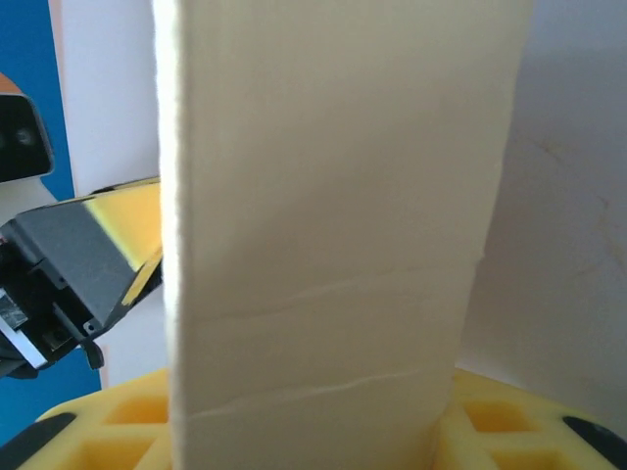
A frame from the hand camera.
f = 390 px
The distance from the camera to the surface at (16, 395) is 58.2 cm.
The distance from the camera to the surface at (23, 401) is 58.8 cm.
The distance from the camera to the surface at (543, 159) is 8.5 cm.
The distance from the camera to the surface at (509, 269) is 9.5 cm.
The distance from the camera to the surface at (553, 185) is 8.3 cm.
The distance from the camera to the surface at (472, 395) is 7.1 cm.
